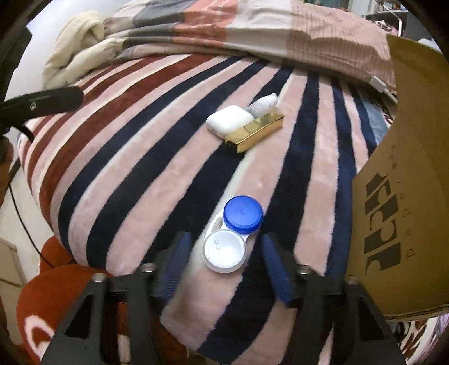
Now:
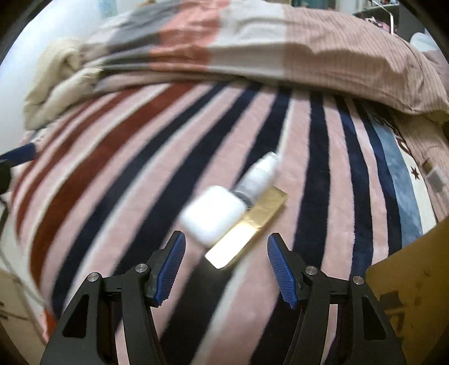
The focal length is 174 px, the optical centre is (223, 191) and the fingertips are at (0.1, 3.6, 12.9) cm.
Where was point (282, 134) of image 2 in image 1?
[282, 90]
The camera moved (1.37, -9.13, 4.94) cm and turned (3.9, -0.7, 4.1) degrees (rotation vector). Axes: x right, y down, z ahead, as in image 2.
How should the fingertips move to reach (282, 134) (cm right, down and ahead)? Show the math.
Same point in image 1: (282, 90)
Lens distortion: too large to triangulate
Depth: about 22.3 cm
Right of the camera: about 8.3 cm
Down from the camera: about -8.0 cm
Offset = (right, down, depth) - fingertips = (8.3, -8.0, 22.3) - (0.1, 3.6, 12.9) = (8.2, -11.6, 9.4) cm
Is that point where the fingertips would close? no
